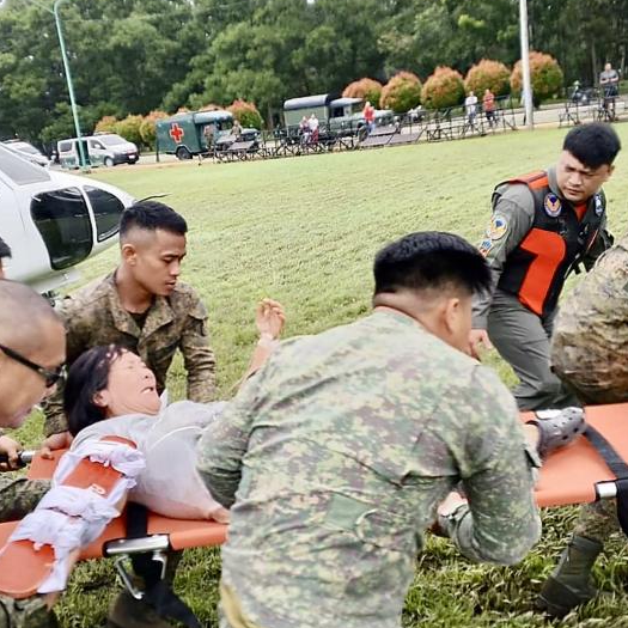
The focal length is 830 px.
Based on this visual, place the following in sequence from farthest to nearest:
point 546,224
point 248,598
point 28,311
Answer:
point 546,224
point 28,311
point 248,598

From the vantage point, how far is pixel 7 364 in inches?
68.9

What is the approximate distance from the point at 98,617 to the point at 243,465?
5.59 ft

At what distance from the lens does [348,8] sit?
4723 cm

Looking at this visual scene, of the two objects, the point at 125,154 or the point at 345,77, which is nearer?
the point at 125,154

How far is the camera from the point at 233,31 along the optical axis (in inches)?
1848

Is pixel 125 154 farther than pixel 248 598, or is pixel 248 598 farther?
pixel 125 154

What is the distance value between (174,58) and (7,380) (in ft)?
173

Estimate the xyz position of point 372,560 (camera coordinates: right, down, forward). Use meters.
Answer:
(0.10, 0.43, 1.43)

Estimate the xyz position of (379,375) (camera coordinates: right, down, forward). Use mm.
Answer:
(114, 106, 1434)

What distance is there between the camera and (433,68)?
4247cm

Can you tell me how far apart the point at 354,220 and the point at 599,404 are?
7928 millimetres

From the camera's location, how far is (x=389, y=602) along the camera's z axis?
1469mm

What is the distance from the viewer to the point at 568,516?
334 centimetres

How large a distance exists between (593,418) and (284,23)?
4748 cm

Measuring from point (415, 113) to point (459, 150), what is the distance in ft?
32.5

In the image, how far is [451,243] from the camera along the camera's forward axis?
162 centimetres

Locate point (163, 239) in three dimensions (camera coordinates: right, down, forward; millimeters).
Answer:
(-567, -279, 3110)

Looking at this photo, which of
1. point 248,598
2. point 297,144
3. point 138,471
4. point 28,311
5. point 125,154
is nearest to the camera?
point 248,598

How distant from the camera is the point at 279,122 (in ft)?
156

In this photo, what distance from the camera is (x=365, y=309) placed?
6.40 metres

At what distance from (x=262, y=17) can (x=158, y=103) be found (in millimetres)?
8600

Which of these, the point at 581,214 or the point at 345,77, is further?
the point at 345,77
